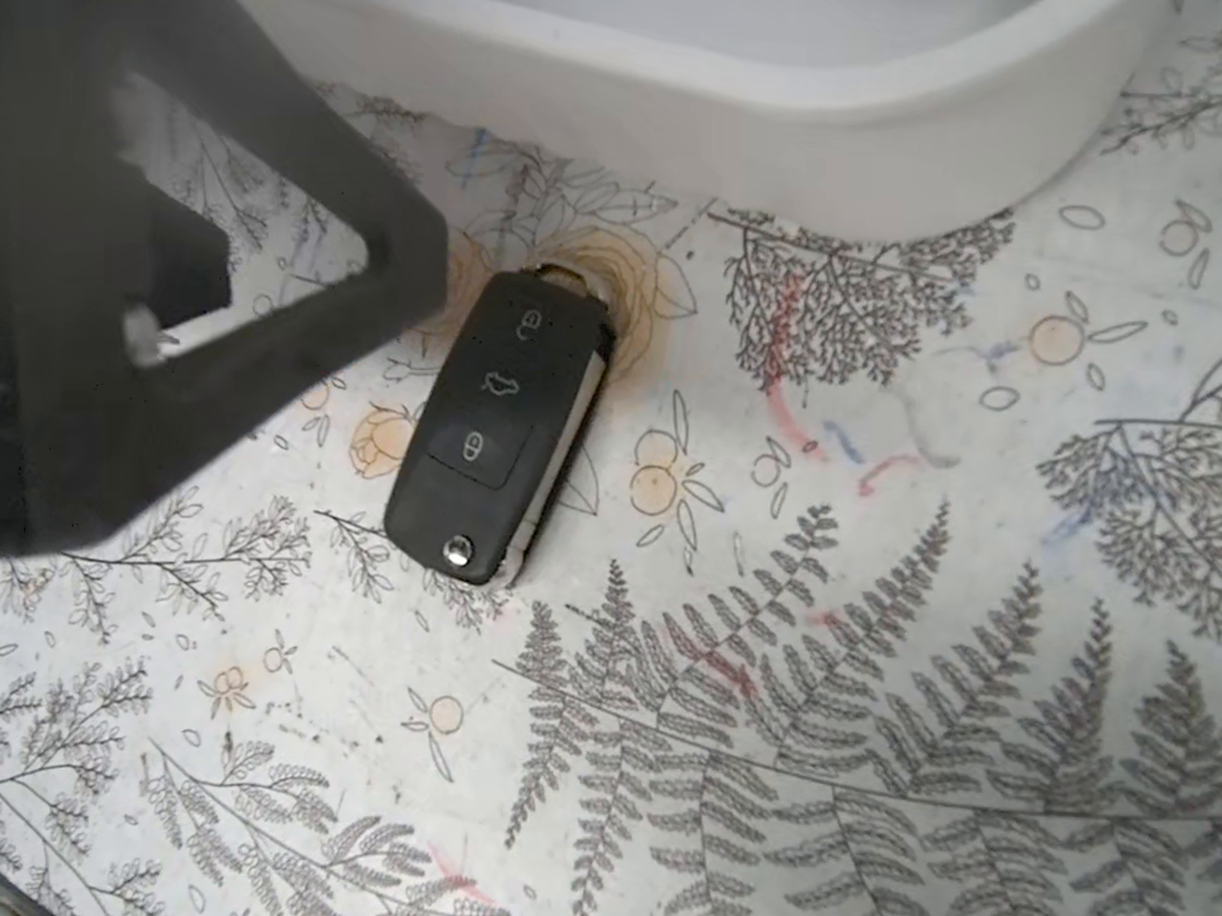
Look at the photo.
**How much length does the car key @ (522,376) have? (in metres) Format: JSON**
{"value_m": 0.067}

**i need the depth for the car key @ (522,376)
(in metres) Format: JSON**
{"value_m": 0.190}

